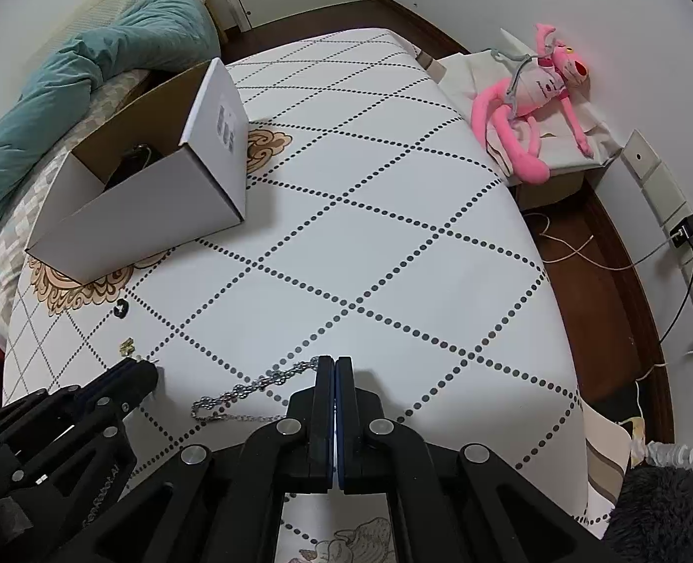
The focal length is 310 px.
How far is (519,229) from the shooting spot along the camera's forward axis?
5.92 inches

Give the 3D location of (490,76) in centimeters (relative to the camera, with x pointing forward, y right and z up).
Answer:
(56.0, 35.5, 49.9)

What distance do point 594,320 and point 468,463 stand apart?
2.249 ft

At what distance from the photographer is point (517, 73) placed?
466 mm

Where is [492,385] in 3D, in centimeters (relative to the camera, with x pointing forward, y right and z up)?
(12.3, 6.7, -4.7)

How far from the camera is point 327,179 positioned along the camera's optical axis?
0.186 m

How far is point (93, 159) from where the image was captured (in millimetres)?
202

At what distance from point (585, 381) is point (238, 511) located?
69.1 centimetres

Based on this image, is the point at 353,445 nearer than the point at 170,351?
Yes

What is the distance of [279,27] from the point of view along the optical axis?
1.412m

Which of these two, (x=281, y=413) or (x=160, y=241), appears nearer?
(x=281, y=413)

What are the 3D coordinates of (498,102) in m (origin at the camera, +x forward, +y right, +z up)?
(0.517, 0.330, 0.384)

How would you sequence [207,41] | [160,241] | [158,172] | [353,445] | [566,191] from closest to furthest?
1. [353,445]
2. [158,172]
3. [160,241]
4. [566,191]
5. [207,41]

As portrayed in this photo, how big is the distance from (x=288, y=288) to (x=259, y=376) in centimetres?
4.8

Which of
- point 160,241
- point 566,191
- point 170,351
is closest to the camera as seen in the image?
point 170,351

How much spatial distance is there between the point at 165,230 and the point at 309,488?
174 millimetres

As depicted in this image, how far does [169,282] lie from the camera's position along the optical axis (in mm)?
177

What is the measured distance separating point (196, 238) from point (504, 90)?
2.174ft

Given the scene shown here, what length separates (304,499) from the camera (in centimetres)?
11.6

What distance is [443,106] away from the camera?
0.200 m

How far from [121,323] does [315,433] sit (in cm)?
18.2

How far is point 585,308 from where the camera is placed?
1.703ft
